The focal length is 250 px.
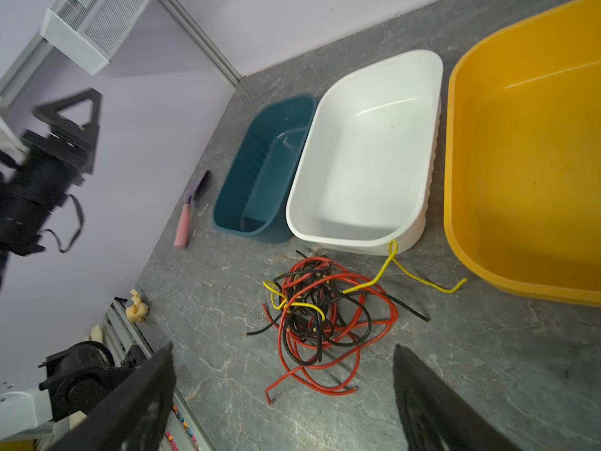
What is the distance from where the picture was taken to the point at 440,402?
7.0 cm

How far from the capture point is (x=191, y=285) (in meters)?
0.499

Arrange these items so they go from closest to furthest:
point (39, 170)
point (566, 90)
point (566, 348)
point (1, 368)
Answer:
1. point (566, 348)
2. point (566, 90)
3. point (39, 170)
4. point (1, 368)

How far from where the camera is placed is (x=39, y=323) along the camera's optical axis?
0.554 meters

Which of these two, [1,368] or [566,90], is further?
[1,368]

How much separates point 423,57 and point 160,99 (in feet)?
2.179

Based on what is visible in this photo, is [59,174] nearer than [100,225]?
Yes

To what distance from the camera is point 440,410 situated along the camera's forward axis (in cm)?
6.8

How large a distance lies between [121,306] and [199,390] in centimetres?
42.4

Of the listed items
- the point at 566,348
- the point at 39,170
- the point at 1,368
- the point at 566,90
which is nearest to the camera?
the point at 566,348

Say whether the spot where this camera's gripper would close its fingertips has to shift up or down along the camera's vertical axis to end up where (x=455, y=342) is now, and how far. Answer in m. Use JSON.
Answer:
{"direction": "down", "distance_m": 0.050}

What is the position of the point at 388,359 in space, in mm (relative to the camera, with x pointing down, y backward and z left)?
(125, -263, -87)

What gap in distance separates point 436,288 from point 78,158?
0.452m

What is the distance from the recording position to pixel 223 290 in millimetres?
439

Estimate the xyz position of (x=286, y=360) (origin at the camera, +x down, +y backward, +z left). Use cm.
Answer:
(15.8, -32.3, 1.9)

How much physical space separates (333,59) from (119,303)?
780mm

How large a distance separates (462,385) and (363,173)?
24.4 centimetres

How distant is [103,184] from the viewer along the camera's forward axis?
1.967 ft

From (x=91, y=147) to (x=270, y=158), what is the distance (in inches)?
11.52

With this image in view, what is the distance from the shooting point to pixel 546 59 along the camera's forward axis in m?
0.265

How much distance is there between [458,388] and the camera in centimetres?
22.7

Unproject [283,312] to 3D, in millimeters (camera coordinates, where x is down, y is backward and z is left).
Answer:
(96, -304, 21)

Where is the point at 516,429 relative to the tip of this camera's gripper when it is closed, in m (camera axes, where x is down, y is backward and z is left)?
(0.092, -0.106, -0.165)

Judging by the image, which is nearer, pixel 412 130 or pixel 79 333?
pixel 412 130

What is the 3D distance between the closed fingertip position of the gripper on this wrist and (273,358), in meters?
0.267

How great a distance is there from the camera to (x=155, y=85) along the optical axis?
0.656 metres

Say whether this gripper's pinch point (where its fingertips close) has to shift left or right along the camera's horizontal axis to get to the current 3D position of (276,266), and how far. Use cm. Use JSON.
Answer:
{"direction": "left", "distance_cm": 3.0}
